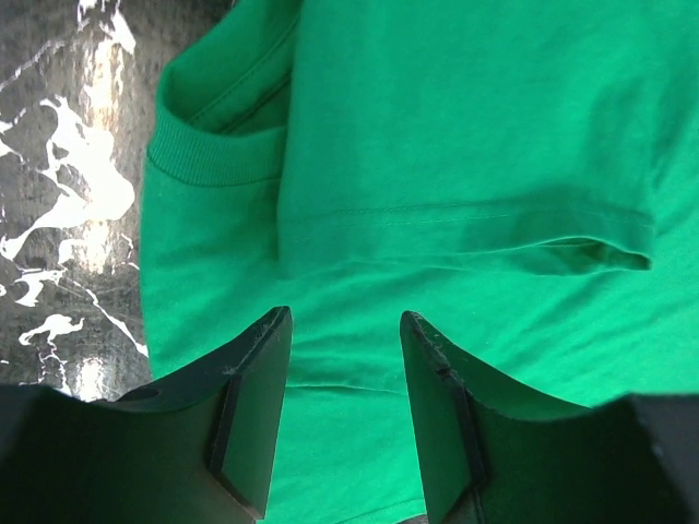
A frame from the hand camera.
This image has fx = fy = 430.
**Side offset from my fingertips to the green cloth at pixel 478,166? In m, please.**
It comes to 0.051m right.

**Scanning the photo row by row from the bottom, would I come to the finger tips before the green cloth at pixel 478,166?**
Yes.

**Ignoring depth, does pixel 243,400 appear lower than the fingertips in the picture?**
Yes.

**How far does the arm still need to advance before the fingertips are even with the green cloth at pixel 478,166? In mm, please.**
53mm.

